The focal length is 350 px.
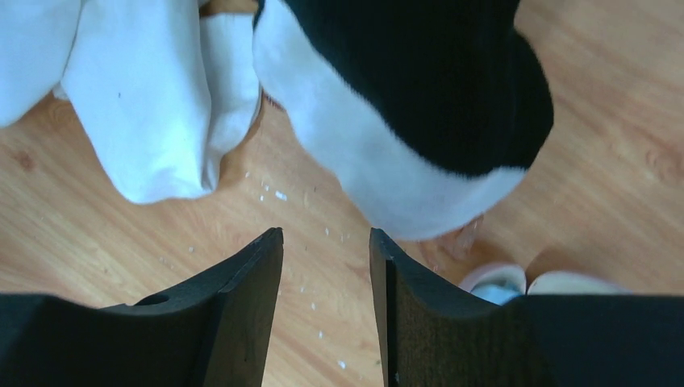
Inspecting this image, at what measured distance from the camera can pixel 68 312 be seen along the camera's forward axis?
36 millimetres

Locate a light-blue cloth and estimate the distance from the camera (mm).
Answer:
[492, 292], 200 mm

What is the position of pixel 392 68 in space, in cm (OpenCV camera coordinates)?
(1.4, -3.2, 9.1)

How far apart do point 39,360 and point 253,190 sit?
0.202m

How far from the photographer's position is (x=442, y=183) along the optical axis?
0.118 meters

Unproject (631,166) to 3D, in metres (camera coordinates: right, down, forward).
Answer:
(0.166, -0.014, 0.195)

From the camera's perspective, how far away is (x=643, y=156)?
0.632ft

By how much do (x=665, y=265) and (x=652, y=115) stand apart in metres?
0.087

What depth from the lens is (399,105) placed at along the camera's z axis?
0.098 metres

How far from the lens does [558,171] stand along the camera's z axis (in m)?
0.201

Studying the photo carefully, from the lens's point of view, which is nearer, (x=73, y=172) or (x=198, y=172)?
(x=198, y=172)

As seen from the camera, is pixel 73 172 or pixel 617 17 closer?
pixel 617 17

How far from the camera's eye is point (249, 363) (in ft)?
0.306

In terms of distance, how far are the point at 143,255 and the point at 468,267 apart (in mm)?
228

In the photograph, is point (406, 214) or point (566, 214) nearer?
point (406, 214)

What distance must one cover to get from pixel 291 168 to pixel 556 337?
0.202 meters

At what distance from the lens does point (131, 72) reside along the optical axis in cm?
19.0

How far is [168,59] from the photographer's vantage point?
185mm
